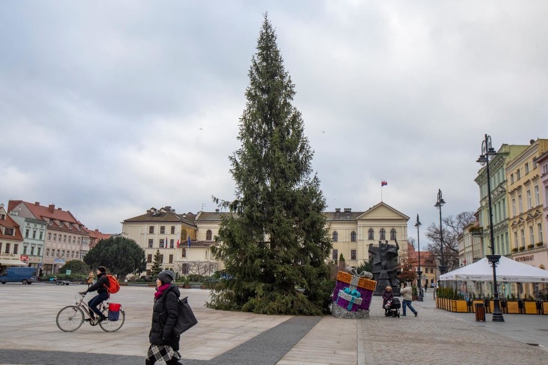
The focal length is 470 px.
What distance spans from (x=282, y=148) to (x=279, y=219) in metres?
3.88

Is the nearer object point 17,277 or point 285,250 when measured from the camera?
point 285,250

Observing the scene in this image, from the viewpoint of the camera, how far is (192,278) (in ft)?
236

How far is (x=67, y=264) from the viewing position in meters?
75.5

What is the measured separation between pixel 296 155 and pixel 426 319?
9.97m

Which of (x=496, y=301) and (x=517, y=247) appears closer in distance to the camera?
(x=496, y=301)

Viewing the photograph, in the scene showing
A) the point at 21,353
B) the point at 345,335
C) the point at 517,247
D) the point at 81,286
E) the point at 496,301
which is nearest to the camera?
the point at 21,353

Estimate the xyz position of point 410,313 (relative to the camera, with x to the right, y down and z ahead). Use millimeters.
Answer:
(7427, 7182, 25797)

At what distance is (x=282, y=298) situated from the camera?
21.6m

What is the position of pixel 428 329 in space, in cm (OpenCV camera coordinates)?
(549, 524, 1678)

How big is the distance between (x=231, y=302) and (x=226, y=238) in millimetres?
3080

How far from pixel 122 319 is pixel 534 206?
38.4 meters

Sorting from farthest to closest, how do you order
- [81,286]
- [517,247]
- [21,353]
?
[81,286]
[517,247]
[21,353]

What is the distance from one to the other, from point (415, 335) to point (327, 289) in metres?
8.35

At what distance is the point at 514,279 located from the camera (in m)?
24.9

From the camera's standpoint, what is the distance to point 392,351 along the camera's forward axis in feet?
36.3

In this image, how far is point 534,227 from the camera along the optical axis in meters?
40.8

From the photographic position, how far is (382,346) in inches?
470

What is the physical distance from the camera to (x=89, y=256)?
2987 inches

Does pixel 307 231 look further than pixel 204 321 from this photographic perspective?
Yes

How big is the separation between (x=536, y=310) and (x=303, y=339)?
20.5 meters

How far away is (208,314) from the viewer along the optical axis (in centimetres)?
1991

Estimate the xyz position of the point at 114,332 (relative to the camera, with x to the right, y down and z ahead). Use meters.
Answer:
(-4.23, 3.97, 12.49)
